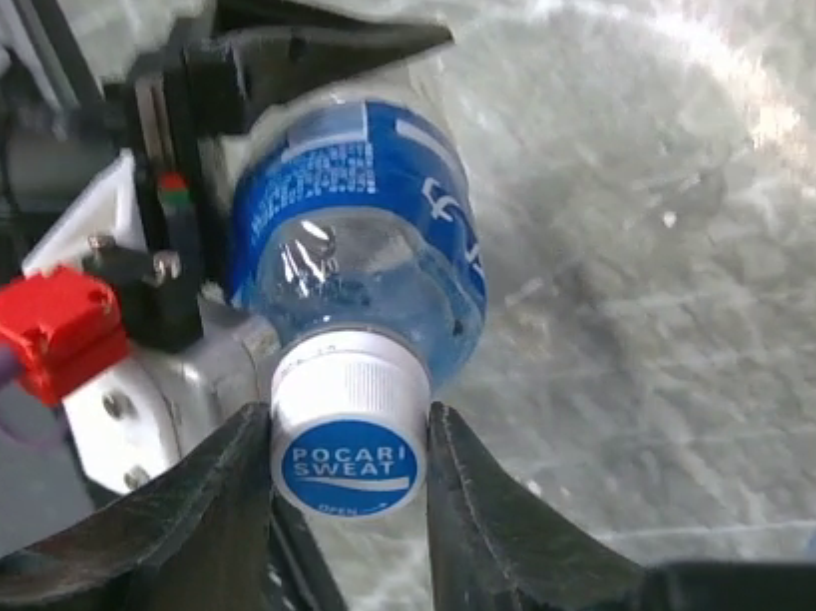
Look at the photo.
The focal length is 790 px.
Is the cap @ (350, 390) over 0.04m across?
=> No
Take the bottle @ (354, 230) as the reference point: in the frame, is the cap @ (350, 390) up or down from it?
=> Down
